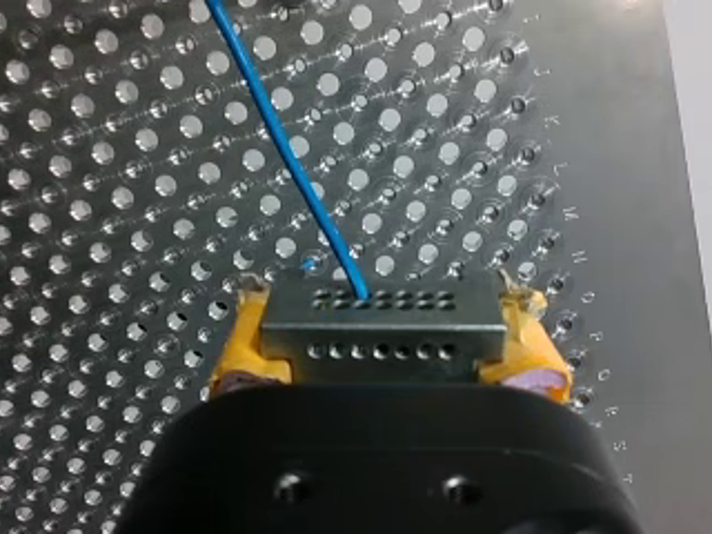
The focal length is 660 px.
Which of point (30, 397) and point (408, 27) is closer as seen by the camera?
point (408, 27)

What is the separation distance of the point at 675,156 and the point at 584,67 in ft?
0.176

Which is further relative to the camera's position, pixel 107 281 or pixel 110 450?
pixel 110 450

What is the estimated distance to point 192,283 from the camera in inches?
12.01

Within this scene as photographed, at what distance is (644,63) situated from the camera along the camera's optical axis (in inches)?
10.24

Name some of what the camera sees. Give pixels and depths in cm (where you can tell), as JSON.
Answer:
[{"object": "table", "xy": [78, 334], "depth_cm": 31.7}, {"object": "connector", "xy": [383, 328]}]

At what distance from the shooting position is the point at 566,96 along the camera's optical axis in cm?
26.7

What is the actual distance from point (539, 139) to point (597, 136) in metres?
0.023

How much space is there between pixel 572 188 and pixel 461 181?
0.154 ft

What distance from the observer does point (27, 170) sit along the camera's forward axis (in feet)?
0.959

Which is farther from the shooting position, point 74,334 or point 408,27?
point 74,334

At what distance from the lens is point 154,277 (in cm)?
30.5

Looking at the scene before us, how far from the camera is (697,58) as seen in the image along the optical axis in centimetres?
26.4

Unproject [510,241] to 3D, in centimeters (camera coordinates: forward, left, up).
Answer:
(28.8, -6.7, 1.1)

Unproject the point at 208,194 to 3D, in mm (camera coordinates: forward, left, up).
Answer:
(291, 64, 31)

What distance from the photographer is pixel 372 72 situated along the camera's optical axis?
269mm

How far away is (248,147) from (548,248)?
136 mm

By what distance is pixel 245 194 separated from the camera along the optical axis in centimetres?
28.9
